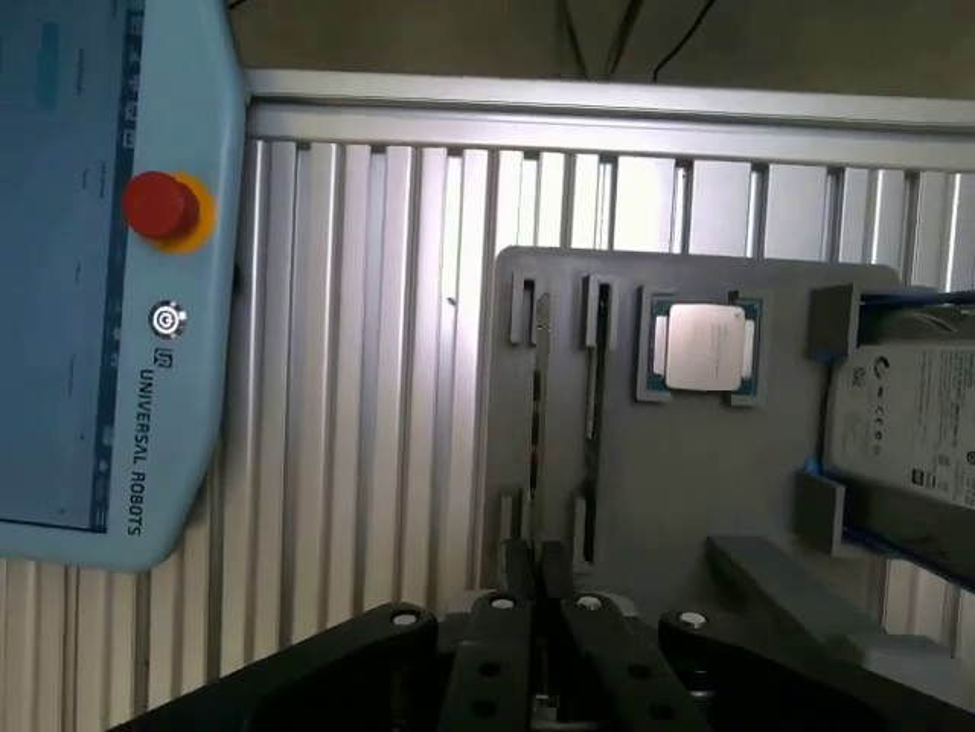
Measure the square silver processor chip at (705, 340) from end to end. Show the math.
True size ≈ 4.3 cm
Edge pixels: (703, 391), (708, 304)
Apparent size = √((708 - 703)² + (391 - 304)²) = 87 px
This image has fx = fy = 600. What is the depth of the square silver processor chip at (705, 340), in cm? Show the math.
Distance from the camera = focal length · true size / apparent size = 600 · 4.3 / 87 = 29.7 cm
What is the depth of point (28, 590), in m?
0.326
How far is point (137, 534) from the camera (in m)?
0.282
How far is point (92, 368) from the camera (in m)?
0.283
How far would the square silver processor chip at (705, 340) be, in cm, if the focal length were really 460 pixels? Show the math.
Distance from the camera = focal length · true size / apparent size = 460 · 4.3 / 87 = 22.7 cm
